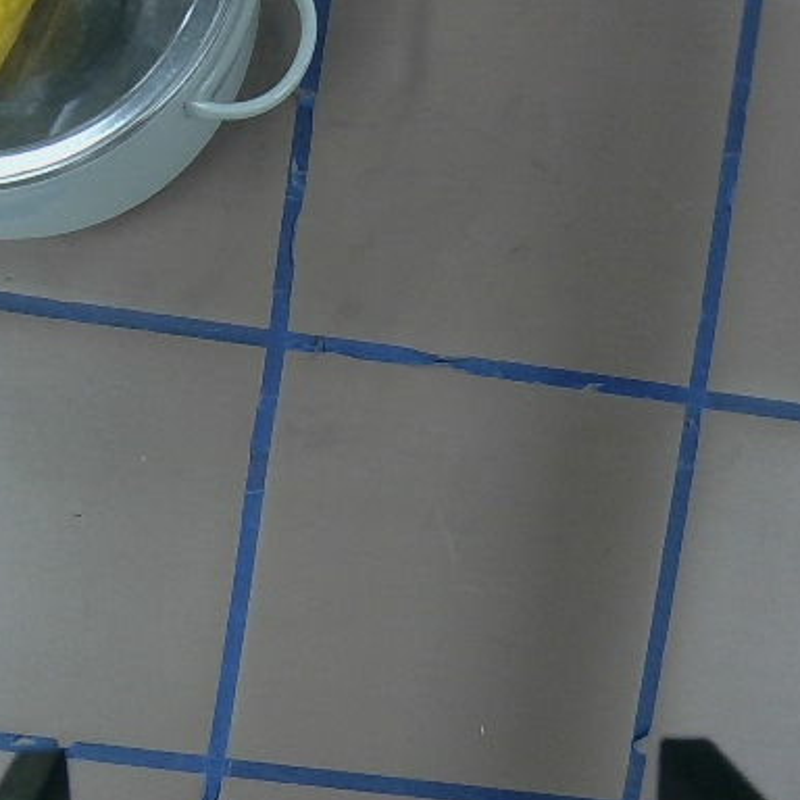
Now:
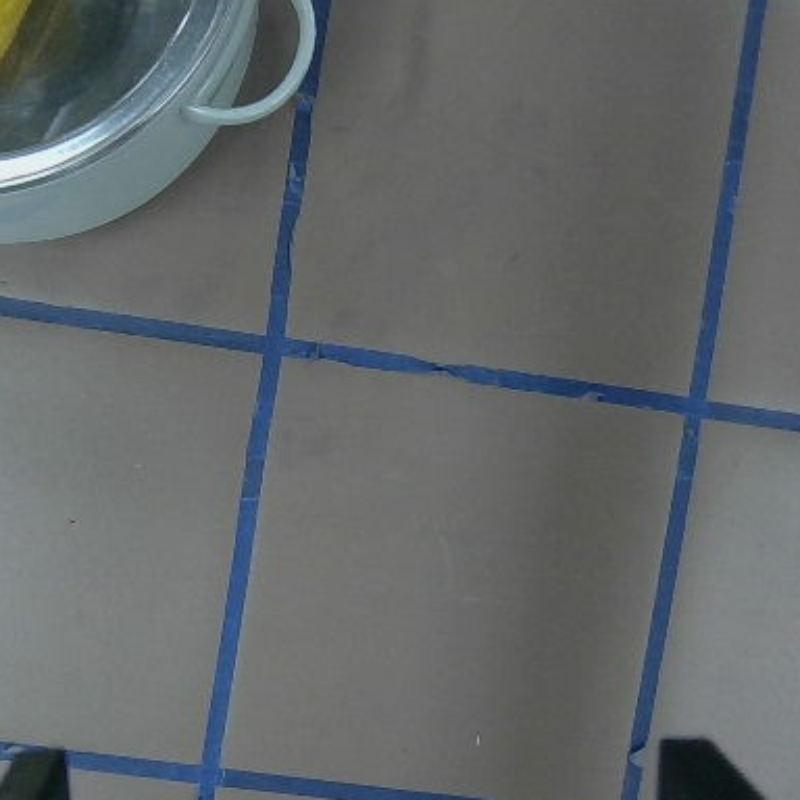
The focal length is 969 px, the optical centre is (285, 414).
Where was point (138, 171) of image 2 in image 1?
[142, 167]
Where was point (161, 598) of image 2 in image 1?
[167, 591]
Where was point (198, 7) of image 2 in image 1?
[201, 3]
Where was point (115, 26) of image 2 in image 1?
[118, 23]
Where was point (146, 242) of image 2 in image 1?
[150, 238]
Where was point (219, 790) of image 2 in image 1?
[226, 780]
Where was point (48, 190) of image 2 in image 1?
[52, 186]
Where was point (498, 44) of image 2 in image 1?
[498, 39]
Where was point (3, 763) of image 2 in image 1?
[8, 757]
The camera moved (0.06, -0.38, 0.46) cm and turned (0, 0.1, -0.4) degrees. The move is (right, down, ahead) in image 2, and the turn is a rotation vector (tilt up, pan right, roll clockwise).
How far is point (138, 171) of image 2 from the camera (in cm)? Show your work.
Same point in image 1: (142, 167)
Lens distortion: small
Corrected for the turn = (142, 167) rotated by (0, -0.1, 0.4) degrees = (142, 166)
Shift in y = 166 - 171 = -5 px, too small to triangulate
Estimated depth ≈ 42.5 cm
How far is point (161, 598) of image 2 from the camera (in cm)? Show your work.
Same point in image 1: (167, 591)
Lens distortion: small
Corrected for the turn = (167, 591) rotated by (0, -0.1, 0.4) degrees = (164, 590)
Shift in y = 590 - 598 = -8 px, too small to triangulate
Estimated depth ≈ 52.8 cm
